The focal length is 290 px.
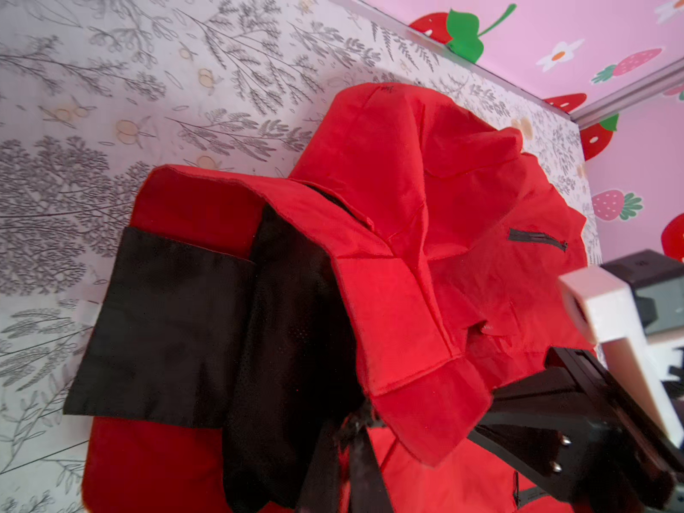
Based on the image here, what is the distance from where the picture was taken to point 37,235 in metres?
0.16

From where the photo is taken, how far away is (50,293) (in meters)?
0.16

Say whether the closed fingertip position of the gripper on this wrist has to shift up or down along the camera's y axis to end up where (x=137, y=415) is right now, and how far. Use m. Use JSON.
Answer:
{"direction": "down", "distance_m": 0.034}

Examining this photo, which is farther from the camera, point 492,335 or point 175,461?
point 492,335

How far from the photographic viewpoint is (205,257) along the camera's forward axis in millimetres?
196

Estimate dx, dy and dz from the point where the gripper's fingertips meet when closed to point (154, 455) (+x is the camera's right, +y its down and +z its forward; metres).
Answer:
(-0.109, 0.053, 0.069)

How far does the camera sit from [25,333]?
155 millimetres

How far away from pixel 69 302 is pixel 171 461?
102 millimetres

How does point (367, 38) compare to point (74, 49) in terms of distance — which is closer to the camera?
point (74, 49)

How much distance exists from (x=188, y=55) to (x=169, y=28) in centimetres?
2.0

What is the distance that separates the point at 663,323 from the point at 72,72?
0.35 meters

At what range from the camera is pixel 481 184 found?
11.59 inches

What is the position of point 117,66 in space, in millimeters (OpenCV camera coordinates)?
(-146, -117, 194)

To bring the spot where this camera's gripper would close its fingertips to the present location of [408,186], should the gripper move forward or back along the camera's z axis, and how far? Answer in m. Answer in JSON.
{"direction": "forward", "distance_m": 0.100}

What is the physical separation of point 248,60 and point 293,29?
6.2 cm

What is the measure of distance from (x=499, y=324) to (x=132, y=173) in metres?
0.35

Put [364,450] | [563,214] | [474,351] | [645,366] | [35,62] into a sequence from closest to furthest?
1. [364,450]
2. [645,366]
3. [35,62]
4. [474,351]
5. [563,214]

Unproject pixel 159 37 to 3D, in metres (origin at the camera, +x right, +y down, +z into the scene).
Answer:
(-0.129, -0.145, 0.210)

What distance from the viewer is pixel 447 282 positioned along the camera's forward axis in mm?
308

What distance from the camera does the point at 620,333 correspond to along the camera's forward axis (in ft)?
0.43

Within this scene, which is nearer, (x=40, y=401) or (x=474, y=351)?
(x=40, y=401)

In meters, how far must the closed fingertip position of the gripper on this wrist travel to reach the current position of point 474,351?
0.25

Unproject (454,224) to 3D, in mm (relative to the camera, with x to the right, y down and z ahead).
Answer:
(116, -30, 294)

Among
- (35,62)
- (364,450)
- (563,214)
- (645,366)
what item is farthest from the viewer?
(563,214)

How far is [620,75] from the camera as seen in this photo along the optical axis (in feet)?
1.81

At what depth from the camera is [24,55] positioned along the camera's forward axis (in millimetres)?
172

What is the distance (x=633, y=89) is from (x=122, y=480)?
935mm
